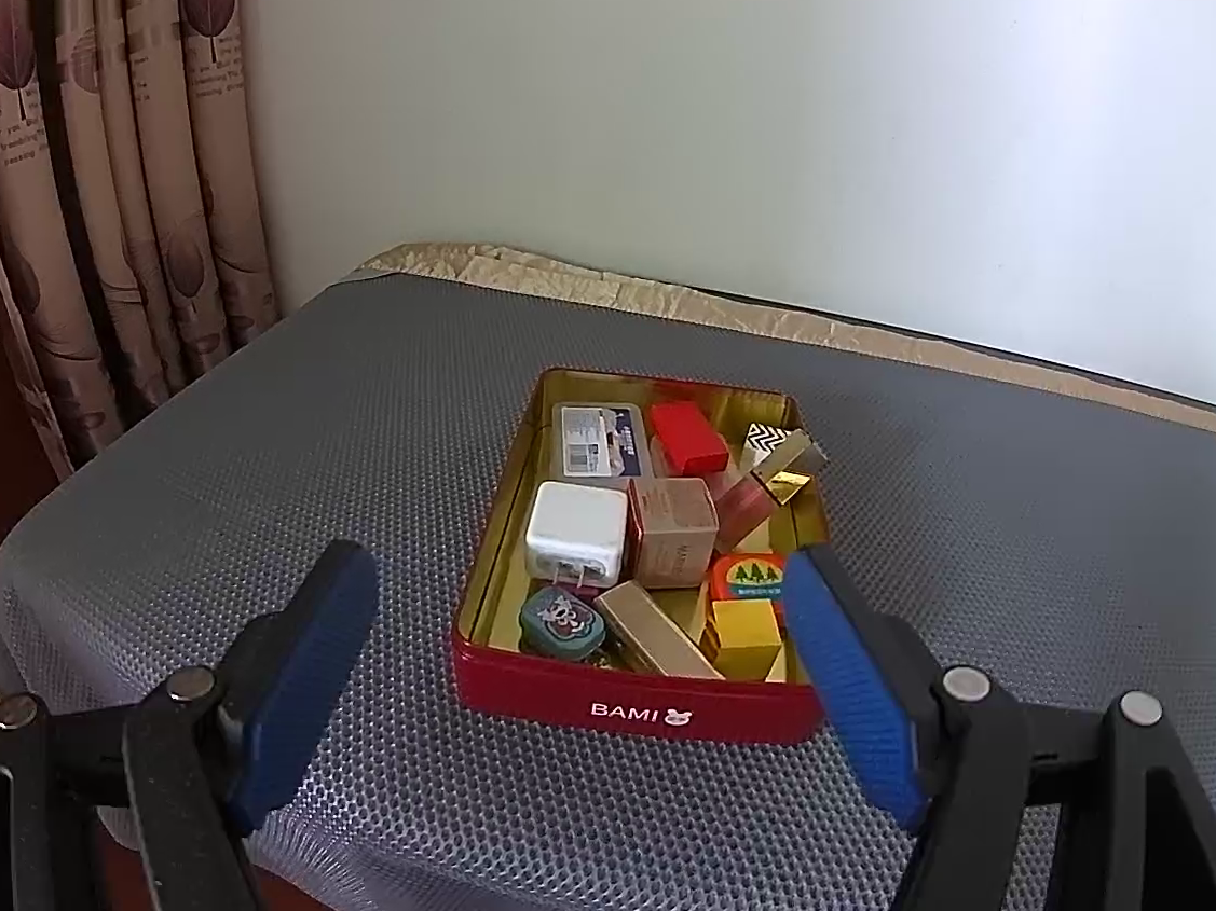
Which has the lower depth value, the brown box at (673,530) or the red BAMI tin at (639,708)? The red BAMI tin
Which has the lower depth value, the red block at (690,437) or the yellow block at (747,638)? The yellow block
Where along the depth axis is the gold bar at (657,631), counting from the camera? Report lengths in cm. Approximately 30.0 centimeters
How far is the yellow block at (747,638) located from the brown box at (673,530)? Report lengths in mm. Approximately 68 millimeters
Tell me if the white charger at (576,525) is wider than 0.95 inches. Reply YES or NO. YES
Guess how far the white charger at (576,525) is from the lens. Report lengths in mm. Approximately 328 millimeters
